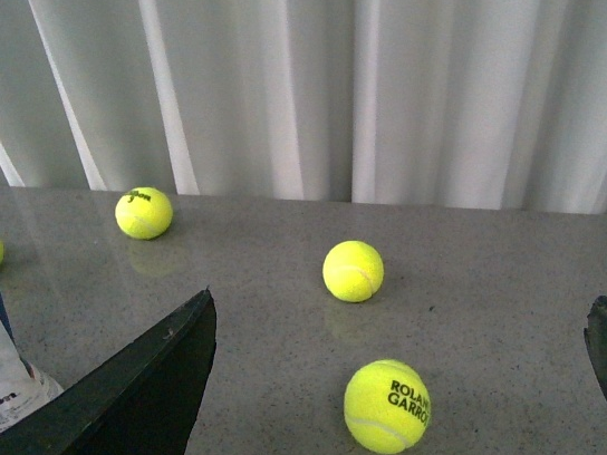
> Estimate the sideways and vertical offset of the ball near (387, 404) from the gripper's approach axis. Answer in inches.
0.5 inches right / 8.6 inches down
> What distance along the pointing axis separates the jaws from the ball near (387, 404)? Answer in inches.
about 5.2 inches
